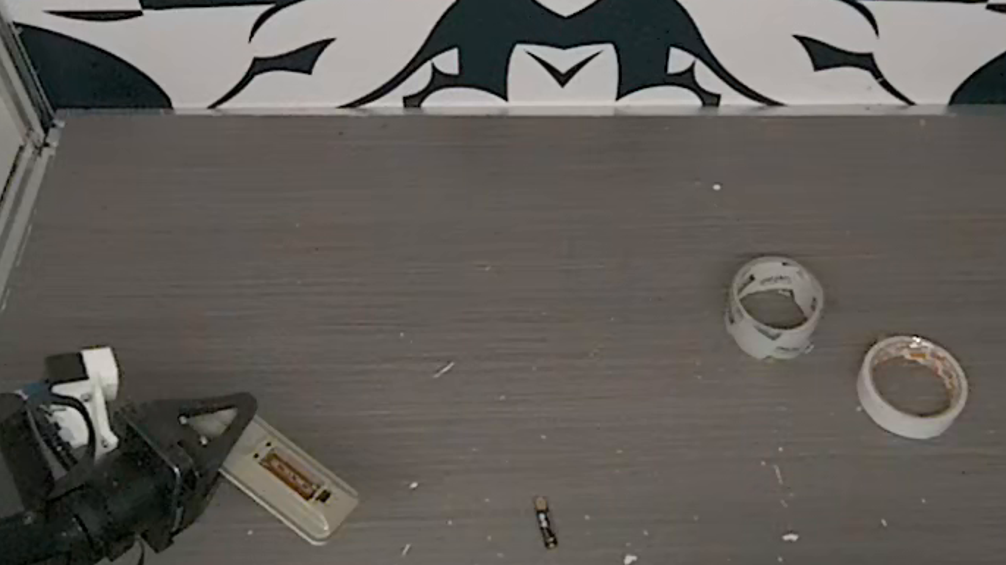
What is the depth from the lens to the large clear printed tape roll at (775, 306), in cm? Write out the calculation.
Actual size ≈ 10.3 cm
Edges: (737, 268), (813, 344)
Size in pixels = √((813 - 737)² + (344 - 268)²) = 107 px
Focal length ≈ 1110 px
Depth = focal length · actual size / size in pixels = 1110 · 10.3 / 107 = 106.9 cm
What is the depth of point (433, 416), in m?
1.01
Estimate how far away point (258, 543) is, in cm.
77.0
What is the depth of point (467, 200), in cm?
121.5
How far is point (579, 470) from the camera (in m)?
0.97
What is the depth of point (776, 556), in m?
0.92
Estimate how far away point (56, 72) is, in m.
1.23
